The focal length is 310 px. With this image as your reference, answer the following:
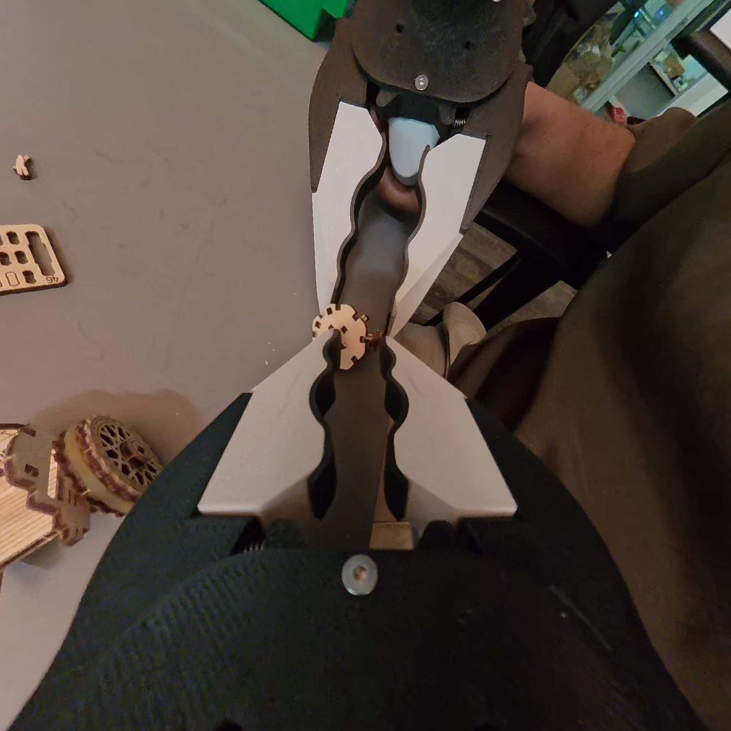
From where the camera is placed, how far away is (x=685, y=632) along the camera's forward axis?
0.139 meters

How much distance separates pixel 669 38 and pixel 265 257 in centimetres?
404.3

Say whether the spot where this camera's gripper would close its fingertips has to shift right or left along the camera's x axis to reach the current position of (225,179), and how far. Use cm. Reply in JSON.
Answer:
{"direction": "left", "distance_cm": 8.2}

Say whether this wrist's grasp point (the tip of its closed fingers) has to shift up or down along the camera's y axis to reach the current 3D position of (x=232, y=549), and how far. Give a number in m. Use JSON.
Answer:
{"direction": "down", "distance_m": 0.049}

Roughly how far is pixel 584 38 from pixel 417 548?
4774mm

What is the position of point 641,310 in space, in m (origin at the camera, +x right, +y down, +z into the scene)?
(0.178, -0.035, 0.197)

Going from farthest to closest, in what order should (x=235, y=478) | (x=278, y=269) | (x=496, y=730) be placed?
(x=278, y=269) → (x=235, y=478) → (x=496, y=730)

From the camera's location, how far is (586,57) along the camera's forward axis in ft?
9.723

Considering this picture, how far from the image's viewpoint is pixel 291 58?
252 mm

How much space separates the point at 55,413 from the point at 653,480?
0.899ft

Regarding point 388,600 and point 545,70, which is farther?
point 545,70

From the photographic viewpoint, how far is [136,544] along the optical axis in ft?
0.189

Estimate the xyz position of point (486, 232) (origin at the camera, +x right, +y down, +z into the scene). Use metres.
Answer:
(0.695, -0.768, 1.770)

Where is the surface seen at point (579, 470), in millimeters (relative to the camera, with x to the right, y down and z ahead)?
(126, 62, 181)

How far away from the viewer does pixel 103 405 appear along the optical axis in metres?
0.116

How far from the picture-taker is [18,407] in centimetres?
10.5

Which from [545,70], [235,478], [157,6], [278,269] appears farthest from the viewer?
[545,70]

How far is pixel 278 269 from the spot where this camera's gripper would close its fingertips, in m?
0.068

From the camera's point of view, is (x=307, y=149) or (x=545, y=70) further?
(x=545, y=70)

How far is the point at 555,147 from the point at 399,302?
224 millimetres

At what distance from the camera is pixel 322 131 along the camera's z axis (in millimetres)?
144

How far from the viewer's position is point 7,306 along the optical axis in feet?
0.372

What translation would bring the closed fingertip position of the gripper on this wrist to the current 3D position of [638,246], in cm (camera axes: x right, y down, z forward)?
(19.4, -7.0, 6.5)

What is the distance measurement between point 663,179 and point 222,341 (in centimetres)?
33.8

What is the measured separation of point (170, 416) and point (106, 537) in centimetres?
4.4

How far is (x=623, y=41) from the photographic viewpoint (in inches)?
119.21

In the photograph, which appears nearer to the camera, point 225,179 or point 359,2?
point 359,2
